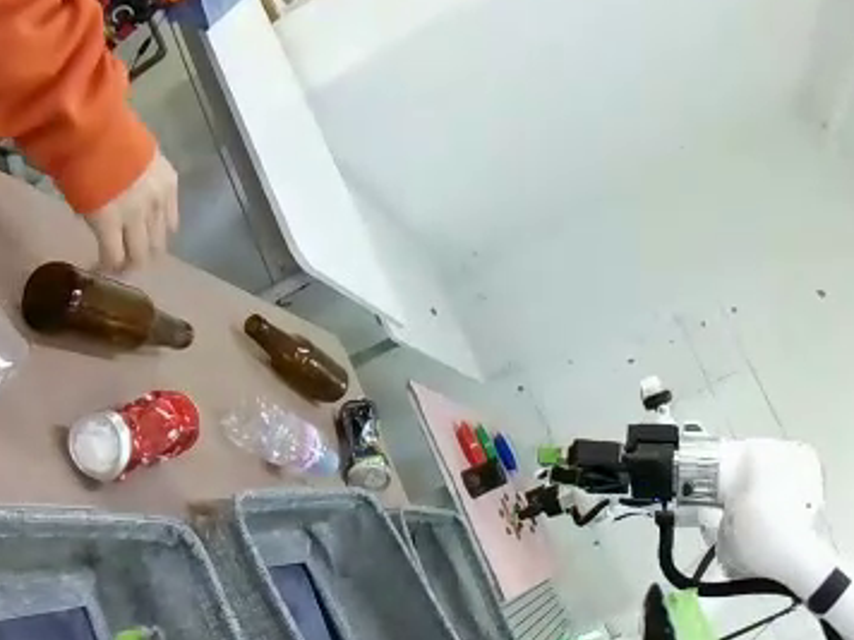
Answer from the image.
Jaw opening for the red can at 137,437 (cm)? About 4.5 centimetres
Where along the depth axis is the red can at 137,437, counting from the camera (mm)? About 603 millimetres
